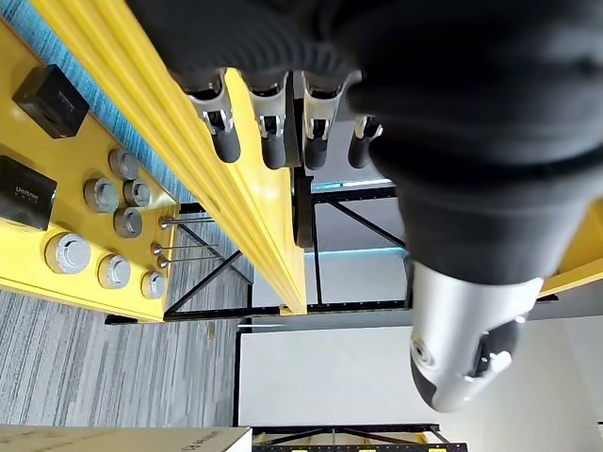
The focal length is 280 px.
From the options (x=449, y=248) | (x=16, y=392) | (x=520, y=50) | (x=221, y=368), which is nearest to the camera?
(x=520, y=50)

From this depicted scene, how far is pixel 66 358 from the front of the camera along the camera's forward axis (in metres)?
0.78

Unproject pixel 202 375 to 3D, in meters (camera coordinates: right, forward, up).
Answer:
(-0.508, 1.341, -0.664)

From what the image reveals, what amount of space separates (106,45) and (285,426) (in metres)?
2.00

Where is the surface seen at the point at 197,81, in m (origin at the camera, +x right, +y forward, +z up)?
(-0.036, 0.091, 0.049)

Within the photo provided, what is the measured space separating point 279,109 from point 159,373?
1.22m

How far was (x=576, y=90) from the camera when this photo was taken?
0.04 meters

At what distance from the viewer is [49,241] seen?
1.793 ft

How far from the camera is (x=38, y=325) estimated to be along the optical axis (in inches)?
28.30

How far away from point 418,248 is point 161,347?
1.25 metres

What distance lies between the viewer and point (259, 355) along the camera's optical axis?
187.6 cm

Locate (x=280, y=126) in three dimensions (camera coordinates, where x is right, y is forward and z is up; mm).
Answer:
(-16, 152, 58)

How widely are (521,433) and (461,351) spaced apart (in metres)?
2.36

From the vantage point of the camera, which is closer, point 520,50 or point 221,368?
point 520,50

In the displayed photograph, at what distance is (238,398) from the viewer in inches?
69.69

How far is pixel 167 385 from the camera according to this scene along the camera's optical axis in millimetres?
1092

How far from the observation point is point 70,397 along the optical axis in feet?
2.54

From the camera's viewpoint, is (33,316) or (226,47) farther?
(33,316)

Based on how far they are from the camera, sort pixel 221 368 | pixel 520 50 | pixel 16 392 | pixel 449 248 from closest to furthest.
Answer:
1. pixel 520 50
2. pixel 449 248
3. pixel 16 392
4. pixel 221 368

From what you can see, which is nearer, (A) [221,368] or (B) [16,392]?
(B) [16,392]

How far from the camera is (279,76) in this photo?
10.0 centimetres

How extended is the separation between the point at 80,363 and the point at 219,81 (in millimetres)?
1038
